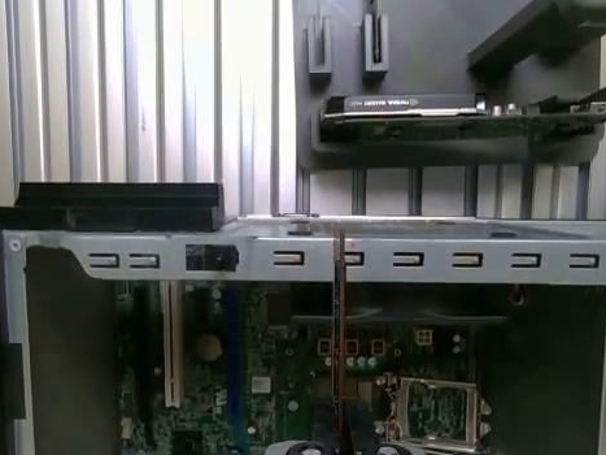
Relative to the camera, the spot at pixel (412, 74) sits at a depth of 35 centimeters.
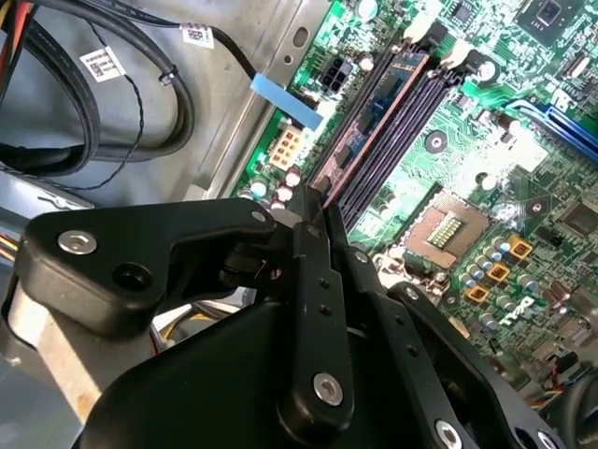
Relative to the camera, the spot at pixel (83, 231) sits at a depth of 7 centimeters.
